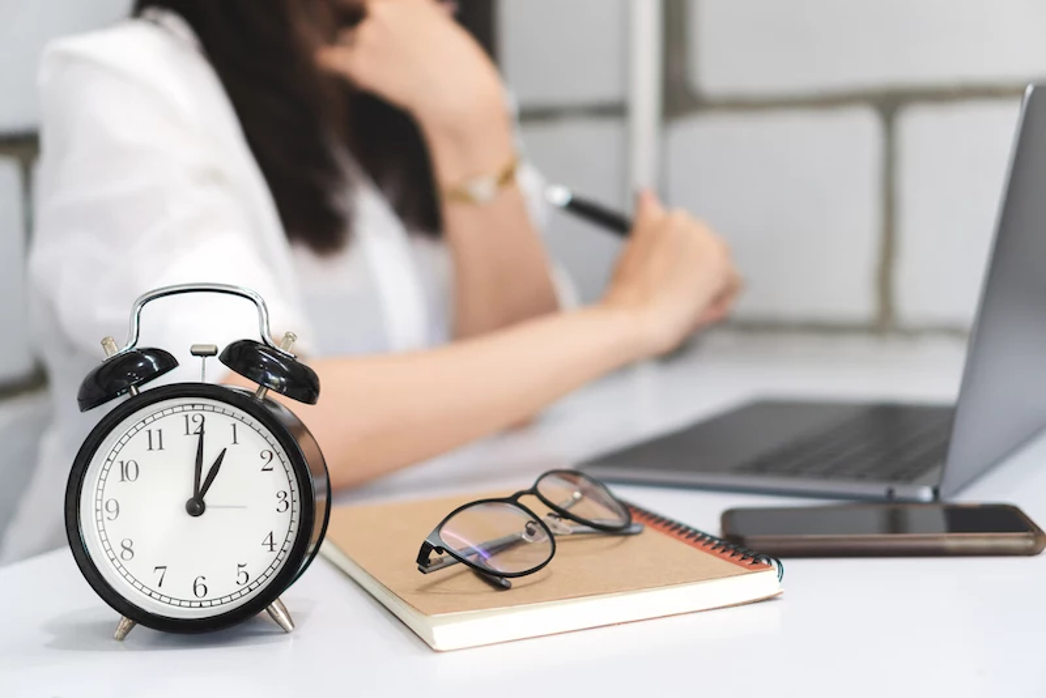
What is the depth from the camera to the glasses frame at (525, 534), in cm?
95.3
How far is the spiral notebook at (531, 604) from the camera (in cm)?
95.4
